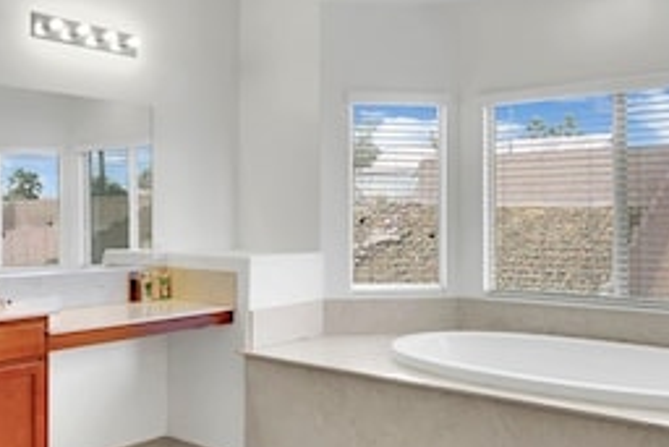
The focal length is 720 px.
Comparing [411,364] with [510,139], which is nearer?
[411,364]

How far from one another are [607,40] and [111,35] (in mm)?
2617

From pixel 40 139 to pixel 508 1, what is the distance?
2.63 metres

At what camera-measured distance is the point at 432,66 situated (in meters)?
4.29

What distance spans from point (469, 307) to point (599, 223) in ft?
2.83

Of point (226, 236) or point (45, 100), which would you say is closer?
point (45, 100)

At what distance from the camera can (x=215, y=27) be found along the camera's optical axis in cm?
444

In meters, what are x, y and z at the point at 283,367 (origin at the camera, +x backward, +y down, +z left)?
(-3.60, 0.72, 0.26)

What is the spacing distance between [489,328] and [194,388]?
172 centimetres

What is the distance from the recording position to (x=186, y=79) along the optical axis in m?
4.27

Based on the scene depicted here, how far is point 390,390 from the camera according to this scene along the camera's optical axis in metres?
3.21

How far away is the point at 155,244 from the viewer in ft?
13.3

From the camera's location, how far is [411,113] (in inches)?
170

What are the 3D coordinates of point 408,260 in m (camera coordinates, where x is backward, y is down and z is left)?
(-4.27, 0.22, -0.43)

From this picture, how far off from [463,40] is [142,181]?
2.03m

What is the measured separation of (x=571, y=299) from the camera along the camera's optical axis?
13.0ft

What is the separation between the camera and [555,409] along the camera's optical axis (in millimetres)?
2727

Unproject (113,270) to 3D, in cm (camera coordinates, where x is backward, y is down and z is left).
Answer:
(-392, 26, 122)

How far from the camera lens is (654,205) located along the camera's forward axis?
12.3 feet

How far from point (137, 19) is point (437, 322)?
243cm
